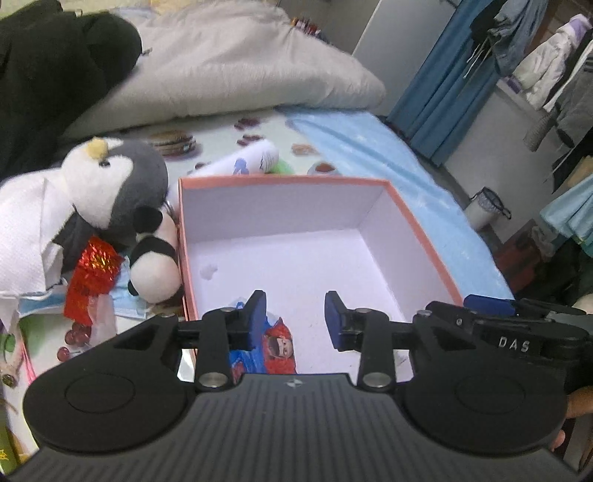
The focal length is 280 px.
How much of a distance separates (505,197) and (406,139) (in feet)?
3.161

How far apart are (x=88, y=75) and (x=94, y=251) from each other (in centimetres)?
26.0

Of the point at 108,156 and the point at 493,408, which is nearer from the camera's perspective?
the point at 493,408

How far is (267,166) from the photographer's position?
1.507 ft

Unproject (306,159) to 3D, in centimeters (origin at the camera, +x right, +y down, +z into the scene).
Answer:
(2.2, -15.4, 56.4)

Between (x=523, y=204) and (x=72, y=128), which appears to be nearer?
(x=72, y=128)

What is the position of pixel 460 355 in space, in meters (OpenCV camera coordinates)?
(0.047, 0.035, 0.063)

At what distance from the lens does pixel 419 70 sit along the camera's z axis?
70.69 inches

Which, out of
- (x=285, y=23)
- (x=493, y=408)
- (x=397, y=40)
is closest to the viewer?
(x=493, y=408)

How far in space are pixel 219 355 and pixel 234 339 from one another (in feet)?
0.085

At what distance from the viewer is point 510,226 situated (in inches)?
64.79

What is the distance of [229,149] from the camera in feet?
1.671

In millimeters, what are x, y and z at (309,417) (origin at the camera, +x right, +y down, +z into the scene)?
(3, 38, 48)

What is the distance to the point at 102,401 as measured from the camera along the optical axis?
0.043 metres

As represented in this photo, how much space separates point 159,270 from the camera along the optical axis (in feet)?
0.885

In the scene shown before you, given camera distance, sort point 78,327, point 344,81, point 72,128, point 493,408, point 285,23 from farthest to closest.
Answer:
point 285,23, point 344,81, point 72,128, point 78,327, point 493,408

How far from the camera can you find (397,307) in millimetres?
409

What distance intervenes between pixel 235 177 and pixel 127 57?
0.995 feet

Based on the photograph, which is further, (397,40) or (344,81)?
(397,40)

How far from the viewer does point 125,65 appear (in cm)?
32.9

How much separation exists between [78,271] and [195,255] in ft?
0.533

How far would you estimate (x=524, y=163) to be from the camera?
1.453 meters

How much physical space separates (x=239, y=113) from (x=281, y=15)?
2.870ft
